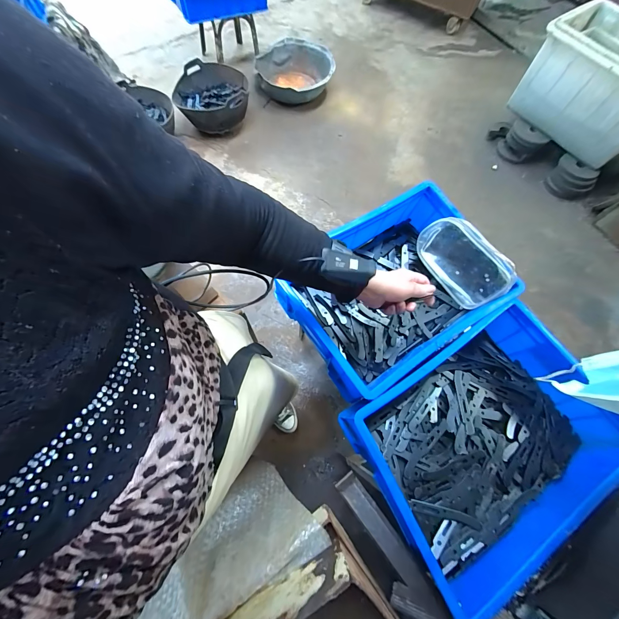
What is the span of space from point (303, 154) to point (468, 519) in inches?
68.96

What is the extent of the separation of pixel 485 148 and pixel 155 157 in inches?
85.62

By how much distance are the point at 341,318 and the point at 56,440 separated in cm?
48.7

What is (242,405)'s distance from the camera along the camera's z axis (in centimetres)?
33.4

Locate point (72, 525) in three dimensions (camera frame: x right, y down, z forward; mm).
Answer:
(-114, 104, 137)

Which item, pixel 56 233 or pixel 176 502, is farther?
pixel 176 502

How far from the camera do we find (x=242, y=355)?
36.3 cm

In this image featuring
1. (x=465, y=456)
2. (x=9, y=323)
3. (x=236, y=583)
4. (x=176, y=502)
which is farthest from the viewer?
(x=465, y=456)

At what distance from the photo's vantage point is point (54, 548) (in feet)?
0.438

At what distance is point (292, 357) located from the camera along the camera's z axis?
123.4 centimetres

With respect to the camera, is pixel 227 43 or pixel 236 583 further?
pixel 227 43

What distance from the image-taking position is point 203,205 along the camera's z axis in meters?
0.200

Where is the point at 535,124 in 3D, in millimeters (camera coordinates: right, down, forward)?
(1282, -1048, 1608)

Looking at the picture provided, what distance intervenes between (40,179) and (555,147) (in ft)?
7.407

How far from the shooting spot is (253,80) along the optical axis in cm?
176.7

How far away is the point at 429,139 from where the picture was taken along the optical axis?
181.9cm

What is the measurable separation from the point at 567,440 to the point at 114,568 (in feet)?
2.280

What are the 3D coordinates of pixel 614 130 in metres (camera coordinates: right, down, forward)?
(1.497, -0.878, 1.391)

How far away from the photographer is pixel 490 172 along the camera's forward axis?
174.3 cm

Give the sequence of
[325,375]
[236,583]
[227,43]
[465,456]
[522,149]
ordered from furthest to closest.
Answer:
[227,43], [522,149], [325,375], [465,456], [236,583]

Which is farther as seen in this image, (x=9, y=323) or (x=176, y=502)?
(x=176, y=502)

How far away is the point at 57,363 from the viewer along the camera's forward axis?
121 millimetres

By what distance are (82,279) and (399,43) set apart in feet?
9.548
